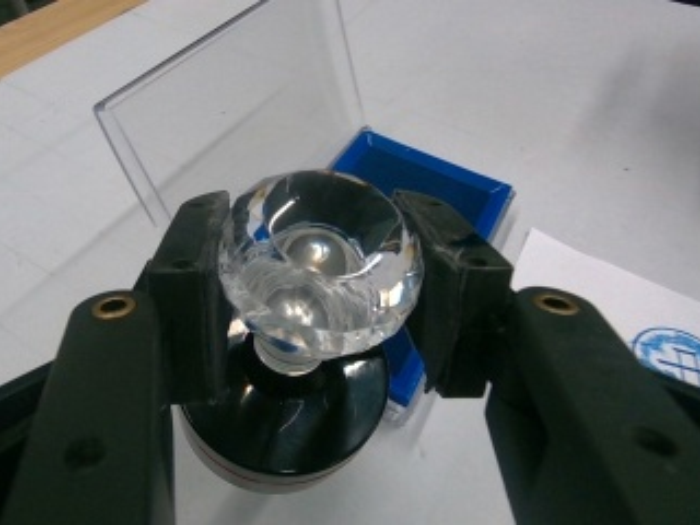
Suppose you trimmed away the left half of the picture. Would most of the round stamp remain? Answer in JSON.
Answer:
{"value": "yes"}
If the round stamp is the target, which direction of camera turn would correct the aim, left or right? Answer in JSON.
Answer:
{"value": "right"}
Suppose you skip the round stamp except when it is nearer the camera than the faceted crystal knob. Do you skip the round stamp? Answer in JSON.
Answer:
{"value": "yes"}
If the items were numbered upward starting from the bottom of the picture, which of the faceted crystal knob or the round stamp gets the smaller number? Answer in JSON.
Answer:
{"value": "the round stamp"}
